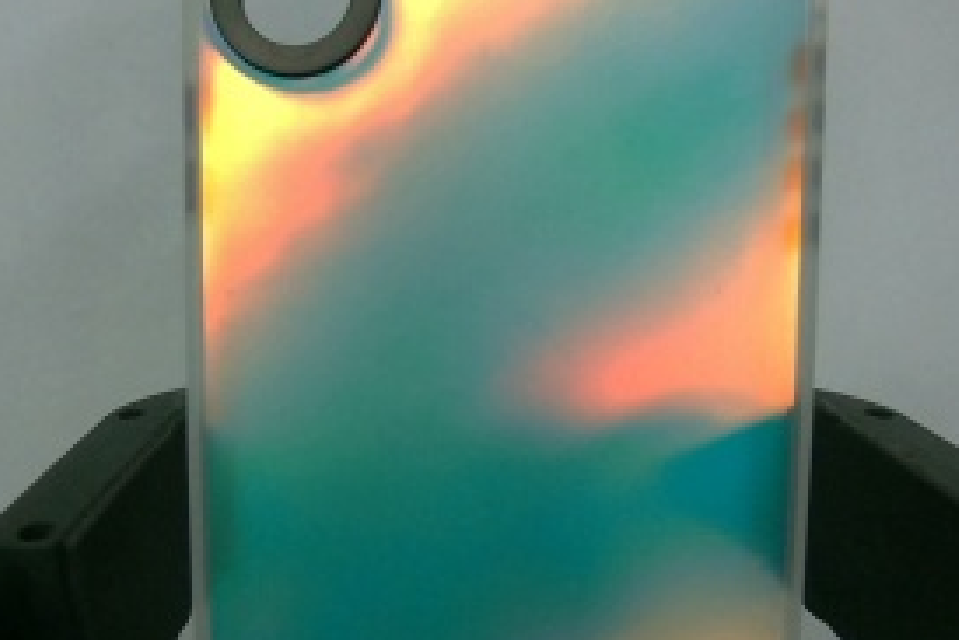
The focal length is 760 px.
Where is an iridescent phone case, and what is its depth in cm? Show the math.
Pixel: (502, 393)
Edge pixels: (194, 377), (810, 377)
Size in pixels = 810 − 194 = 616 px
True size ≈ 6.4 cm
Depth = focal length × true size ÷ size in pixels = 760 × 6.4 ÷ 616 = 7.9 cm
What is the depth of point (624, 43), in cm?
7.4
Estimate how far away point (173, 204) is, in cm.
14.5
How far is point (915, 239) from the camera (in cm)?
14.3
